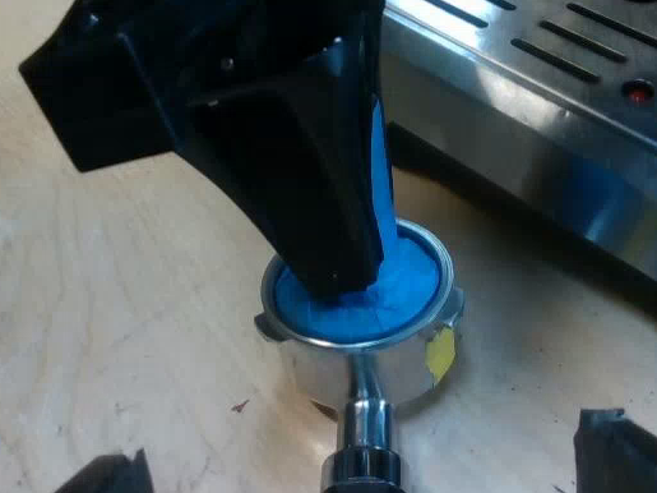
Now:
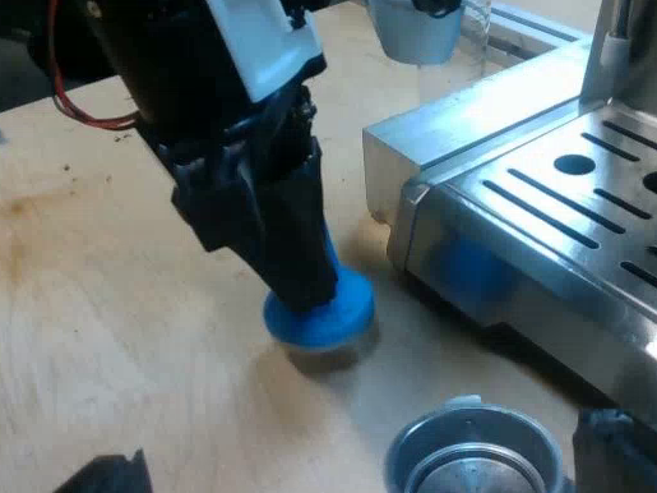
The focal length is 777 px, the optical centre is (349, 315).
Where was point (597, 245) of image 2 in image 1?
[486, 24]
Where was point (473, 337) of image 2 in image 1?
hidden
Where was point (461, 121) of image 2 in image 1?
out of view
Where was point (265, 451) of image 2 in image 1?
[146, 284]
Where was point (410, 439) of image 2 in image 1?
hidden
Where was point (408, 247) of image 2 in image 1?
hidden
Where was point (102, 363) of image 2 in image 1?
out of view
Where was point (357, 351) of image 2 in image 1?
hidden
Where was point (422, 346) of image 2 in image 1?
hidden
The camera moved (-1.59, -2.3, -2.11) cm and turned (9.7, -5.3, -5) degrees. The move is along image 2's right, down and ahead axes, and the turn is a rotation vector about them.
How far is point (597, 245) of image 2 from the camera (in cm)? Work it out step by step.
In image 1: (486, 24)
Lens distortion: small
With the camera's turn undone = (486, 24) rotated by (-9.7, 5.3, 5) degrees = (572, 177)
Disparity in y = 177 - 245 = -68 px
Pixels from centre = 177 - 315 = -138 px
Depth = (focal length × move down - pixels from centre × move ahead) / disparity = (777 × (-2.3) - (-138) × (-2.11)) / (-68) = (-1787.1 - 291.18) / (-68) = -2078.28 / (-68) = 30.6 cm
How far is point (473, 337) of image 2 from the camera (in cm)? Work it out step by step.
In image 1: hidden, so can't triangulate
Depth by eye ≈ 36.2 cm
